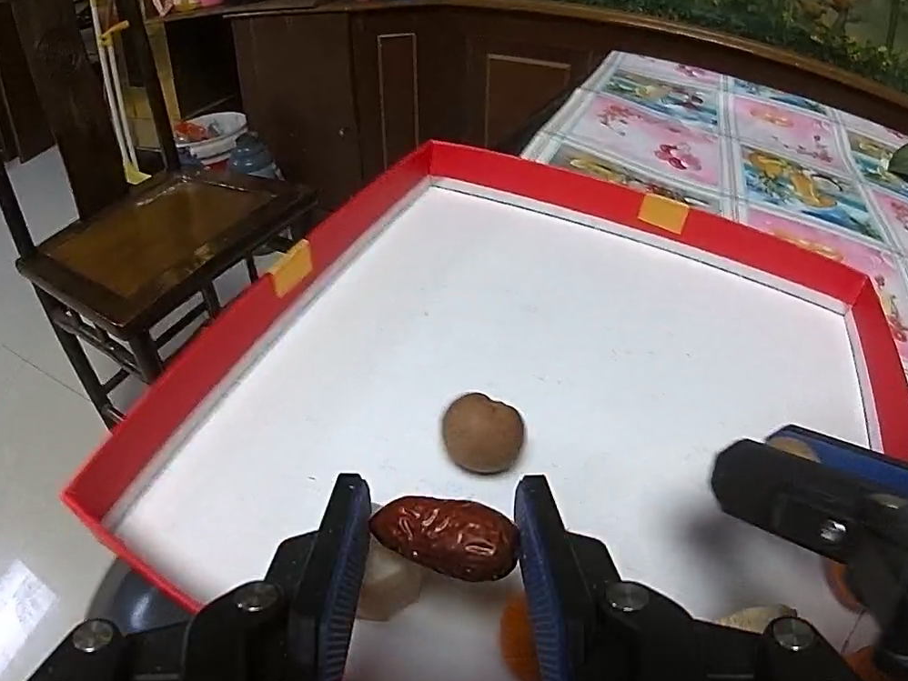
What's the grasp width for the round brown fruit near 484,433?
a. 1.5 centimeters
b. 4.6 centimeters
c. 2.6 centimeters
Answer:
c. 2.6 centimeters
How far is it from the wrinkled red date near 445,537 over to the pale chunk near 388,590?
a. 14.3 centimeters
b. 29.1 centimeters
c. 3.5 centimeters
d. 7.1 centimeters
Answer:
c. 3.5 centimeters
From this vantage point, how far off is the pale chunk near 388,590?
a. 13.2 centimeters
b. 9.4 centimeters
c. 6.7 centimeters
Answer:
a. 13.2 centimeters
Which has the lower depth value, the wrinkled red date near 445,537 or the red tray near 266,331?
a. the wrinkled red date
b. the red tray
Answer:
a. the wrinkled red date
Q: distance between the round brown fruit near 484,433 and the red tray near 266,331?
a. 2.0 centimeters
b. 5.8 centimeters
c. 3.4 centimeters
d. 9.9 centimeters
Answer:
d. 9.9 centimeters
